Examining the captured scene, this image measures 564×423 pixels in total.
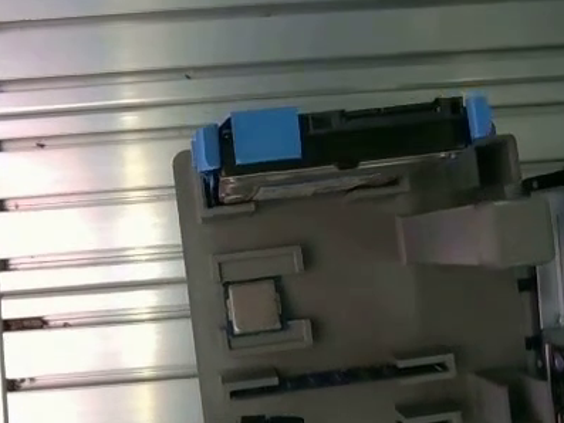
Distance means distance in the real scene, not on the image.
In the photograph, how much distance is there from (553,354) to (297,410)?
0.555 ft

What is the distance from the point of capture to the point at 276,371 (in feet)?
1.19

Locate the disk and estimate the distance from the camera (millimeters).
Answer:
[351, 141], 227 millimeters

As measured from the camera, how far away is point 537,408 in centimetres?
34.8

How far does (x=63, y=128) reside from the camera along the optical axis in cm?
36.8

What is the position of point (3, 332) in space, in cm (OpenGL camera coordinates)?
(-18.5, -8.1, -35.6)

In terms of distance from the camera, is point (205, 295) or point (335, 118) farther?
point (205, 295)

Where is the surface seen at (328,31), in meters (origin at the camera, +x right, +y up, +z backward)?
(0.031, 0.122, -0.389)

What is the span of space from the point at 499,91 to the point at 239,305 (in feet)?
0.76

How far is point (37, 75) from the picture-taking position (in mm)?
367

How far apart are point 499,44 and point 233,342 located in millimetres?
271

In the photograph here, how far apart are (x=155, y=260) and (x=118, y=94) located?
0.11 metres

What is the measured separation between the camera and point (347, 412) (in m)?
0.37

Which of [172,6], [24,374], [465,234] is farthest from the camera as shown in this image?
[172,6]

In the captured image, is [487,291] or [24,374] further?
[487,291]

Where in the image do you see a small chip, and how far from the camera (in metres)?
(257, 310), 0.356 metres

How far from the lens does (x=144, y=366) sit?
14.30 inches

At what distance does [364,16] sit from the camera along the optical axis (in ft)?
1.29

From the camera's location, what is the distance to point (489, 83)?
0.40 m
